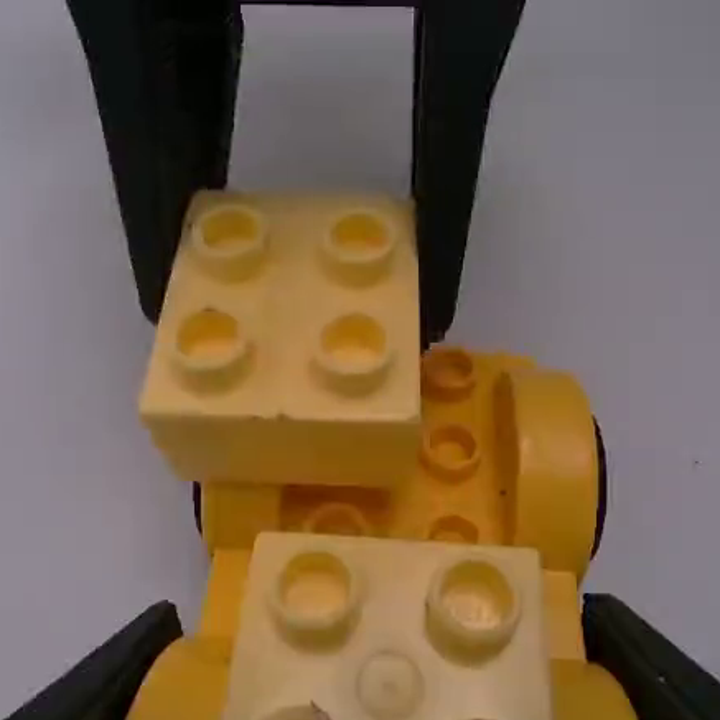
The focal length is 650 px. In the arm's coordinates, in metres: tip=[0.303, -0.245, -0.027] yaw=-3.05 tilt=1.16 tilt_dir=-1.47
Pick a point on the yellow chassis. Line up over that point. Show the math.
Yellow chassis: at (480, 478)
Going straight down, the gripper lands at: (383, 635)
Error right in the picture ≈ 0.015 m
Error up in the picture ≈ 0.019 m
Picture right, in the arm's axes = (cos(yaw), sin(yaw)) = (cos(-3.05), sin(-3.05)) = (-0.996, -0.091)
Picture up, in the arm's axes = (-sin(yaw), cos(yaw)) = (0.091, -0.996)
Move = error right × picture right + error up × picture up = 0.015 × (-0.996, -0.091) + 0.019 × (0.091, -0.996) = (-0.013, -0.020) m
New position = tip + move = (0.303, -0.245) + (-0.013, -0.020) = (0.290, -0.265) m
Length of the move = √((-0.013)² + (-0.020)²) = 0.024 m
Already lined up (within 0.02 m)? 0.024 ≥ 0.02, so no
